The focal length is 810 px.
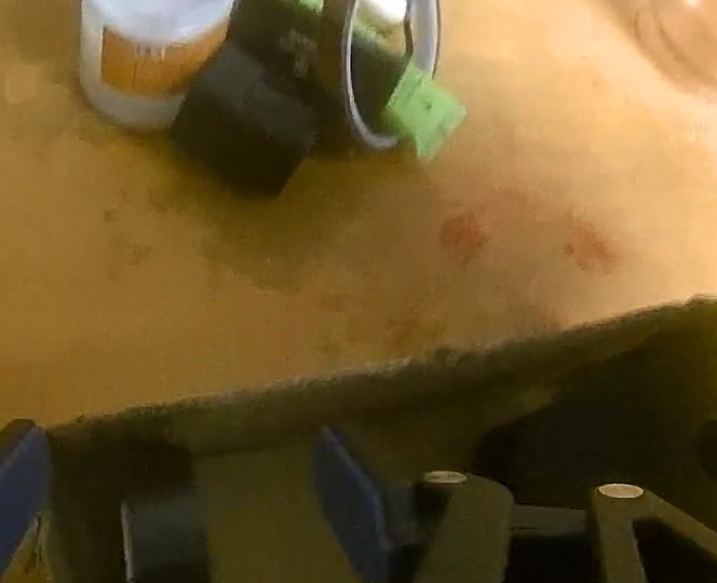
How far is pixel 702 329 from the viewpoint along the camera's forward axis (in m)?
0.27

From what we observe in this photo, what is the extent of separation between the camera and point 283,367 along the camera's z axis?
0.937 ft

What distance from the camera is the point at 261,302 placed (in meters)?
0.29

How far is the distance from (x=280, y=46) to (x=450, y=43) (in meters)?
0.11

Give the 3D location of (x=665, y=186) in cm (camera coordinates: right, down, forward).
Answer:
(15.7, -5.0, 38.4)

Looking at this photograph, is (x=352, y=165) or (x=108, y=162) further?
(x=352, y=165)

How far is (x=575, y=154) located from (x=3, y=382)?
270mm

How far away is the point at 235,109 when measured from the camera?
27.1cm

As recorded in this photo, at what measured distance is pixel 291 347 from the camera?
28.9 centimetres

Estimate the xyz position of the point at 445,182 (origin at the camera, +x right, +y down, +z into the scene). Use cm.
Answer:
(3.7, -4.5, 33.8)

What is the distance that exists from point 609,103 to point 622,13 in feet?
0.24

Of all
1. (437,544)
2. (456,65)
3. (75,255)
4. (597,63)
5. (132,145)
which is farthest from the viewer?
(597,63)

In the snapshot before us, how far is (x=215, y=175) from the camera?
0.997 ft

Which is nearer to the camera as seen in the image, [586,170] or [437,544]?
[437,544]

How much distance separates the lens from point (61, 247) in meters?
0.27

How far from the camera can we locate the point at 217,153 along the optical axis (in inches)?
11.07

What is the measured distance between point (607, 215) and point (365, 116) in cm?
13.2

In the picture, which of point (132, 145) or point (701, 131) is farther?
point (701, 131)

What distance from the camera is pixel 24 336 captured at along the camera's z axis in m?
0.26

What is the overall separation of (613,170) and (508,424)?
15.3 cm

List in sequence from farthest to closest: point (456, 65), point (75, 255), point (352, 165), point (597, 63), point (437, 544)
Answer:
1. point (597, 63)
2. point (456, 65)
3. point (352, 165)
4. point (75, 255)
5. point (437, 544)

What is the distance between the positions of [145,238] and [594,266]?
0.19 m

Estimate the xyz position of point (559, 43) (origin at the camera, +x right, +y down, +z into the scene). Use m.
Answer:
(0.109, -0.125, 0.397)
